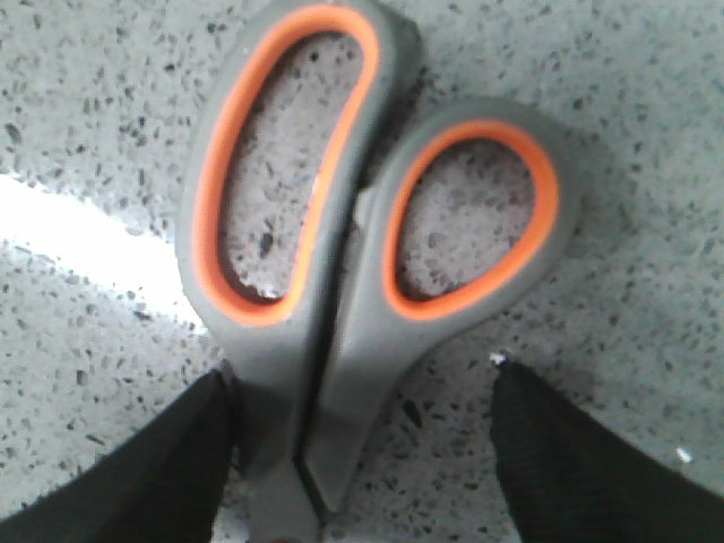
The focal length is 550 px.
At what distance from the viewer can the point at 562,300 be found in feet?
0.410

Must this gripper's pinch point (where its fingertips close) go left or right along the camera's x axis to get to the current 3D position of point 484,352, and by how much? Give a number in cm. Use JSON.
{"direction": "right", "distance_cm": 2.6}

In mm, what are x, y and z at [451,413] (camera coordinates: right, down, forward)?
(20, 35, 127)

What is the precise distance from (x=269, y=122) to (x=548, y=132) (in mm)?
58

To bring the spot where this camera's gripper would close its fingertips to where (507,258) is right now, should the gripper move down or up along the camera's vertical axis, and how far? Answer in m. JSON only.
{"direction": "up", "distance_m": 0.032}

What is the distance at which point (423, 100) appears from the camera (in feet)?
0.392

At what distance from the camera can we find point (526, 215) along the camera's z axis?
121 millimetres

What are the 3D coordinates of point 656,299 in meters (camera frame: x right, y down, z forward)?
(0.065, 0.009, 0.125)

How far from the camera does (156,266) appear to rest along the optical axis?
0.123 meters

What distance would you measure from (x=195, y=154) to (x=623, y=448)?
0.093 m

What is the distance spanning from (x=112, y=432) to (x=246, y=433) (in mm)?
33

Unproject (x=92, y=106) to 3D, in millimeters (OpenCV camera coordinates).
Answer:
(-59, -33, 120)

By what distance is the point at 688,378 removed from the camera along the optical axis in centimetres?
12.7

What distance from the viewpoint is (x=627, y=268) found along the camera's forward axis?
0.408 feet

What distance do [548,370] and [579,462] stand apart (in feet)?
0.164

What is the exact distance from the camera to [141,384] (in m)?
0.126

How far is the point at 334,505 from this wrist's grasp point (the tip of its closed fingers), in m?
0.022

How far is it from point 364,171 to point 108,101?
0.189 feet

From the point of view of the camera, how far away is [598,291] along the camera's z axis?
12.5 cm

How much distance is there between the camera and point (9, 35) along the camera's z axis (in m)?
0.118

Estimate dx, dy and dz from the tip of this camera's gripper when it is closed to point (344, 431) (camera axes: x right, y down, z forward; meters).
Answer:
(-0.005, 0.004, 0.000)
